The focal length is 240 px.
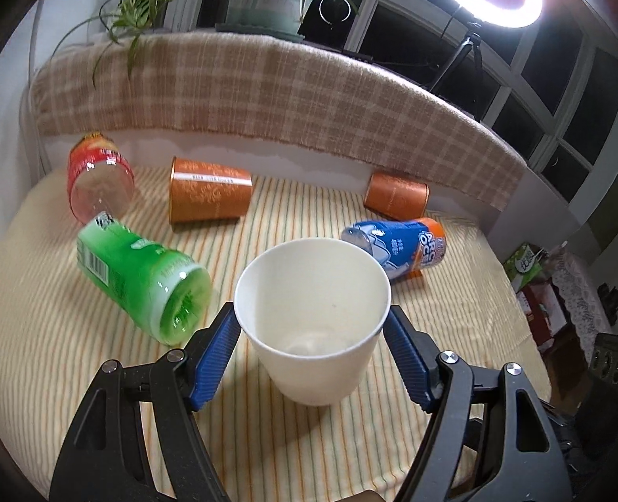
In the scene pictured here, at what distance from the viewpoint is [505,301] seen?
1.030 ft

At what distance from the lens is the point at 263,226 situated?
0.897 feet

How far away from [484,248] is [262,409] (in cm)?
46.4

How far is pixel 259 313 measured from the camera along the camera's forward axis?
12.9 cm

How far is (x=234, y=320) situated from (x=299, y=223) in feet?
0.661

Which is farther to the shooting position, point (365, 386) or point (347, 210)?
point (347, 210)

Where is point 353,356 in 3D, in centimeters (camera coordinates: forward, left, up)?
(9.0, -1.8, -4.2)

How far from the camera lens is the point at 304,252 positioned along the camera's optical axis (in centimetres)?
13.8

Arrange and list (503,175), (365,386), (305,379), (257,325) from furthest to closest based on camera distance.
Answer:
(503,175) → (365,386) → (257,325) → (305,379)

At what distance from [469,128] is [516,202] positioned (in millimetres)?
308

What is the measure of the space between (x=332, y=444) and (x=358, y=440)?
0.90 inches

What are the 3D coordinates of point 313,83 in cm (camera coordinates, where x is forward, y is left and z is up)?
(23.8, -0.5, 19.6)

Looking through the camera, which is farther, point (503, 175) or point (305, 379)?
point (503, 175)

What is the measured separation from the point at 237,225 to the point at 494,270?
444 millimetres

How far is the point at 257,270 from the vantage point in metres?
0.126

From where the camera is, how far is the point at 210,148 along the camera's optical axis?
0.288 metres

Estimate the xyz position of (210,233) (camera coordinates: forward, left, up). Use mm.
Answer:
(244, 104, 18)

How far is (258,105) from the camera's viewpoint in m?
0.253

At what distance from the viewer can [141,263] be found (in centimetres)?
13.2

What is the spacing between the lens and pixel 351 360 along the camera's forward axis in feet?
0.303

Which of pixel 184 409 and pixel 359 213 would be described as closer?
pixel 184 409

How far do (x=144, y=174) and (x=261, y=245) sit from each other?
207 millimetres

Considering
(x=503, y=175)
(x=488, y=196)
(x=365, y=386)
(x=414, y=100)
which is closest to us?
(x=365, y=386)
